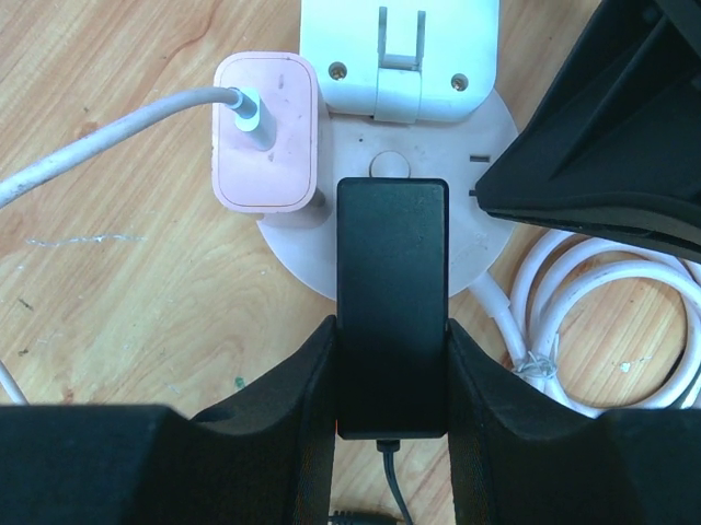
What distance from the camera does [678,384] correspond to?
191 millimetres

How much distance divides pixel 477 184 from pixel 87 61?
0.161 metres

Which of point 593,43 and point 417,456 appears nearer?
point 593,43

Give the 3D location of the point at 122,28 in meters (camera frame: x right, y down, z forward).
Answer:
(-0.091, -0.094, 0.199)

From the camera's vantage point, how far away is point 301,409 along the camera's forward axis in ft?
0.271

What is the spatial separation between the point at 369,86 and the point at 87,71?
0.399ft

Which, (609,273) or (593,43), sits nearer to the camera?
(593,43)

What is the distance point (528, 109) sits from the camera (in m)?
0.199

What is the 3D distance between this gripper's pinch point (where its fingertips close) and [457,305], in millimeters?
57

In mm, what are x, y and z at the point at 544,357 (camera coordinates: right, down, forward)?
(77, 38, 180)

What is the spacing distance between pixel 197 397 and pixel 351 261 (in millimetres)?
109

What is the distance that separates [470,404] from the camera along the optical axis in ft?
0.293

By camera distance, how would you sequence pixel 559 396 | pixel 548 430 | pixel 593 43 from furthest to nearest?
pixel 559 396
pixel 593 43
pixel 548 430

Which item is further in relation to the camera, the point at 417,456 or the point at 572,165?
the point at 417,456

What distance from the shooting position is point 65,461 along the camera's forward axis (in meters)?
0.034

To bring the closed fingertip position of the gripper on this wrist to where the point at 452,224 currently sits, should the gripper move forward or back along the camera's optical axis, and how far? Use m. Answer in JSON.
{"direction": "forward", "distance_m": 0.021}

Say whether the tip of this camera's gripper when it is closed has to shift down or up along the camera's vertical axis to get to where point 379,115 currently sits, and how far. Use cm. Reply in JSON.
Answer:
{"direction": "up", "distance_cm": 7.0}

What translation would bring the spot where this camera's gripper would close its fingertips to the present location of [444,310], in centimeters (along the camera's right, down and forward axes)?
(1.0, -0.8, -2.6)

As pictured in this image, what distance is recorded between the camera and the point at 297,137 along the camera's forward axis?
12.5cm

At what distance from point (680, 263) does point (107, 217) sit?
0.240m

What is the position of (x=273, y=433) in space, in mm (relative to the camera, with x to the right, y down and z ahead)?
(-10, 24, 66)

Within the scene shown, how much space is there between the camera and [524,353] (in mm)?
182

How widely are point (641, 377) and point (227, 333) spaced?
0.591 ft

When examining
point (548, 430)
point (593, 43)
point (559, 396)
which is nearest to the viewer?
point (548, 430)

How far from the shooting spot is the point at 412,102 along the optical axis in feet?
0.500

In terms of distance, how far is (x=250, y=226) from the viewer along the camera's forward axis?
197 millimetres

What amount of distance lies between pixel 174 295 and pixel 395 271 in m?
0.110
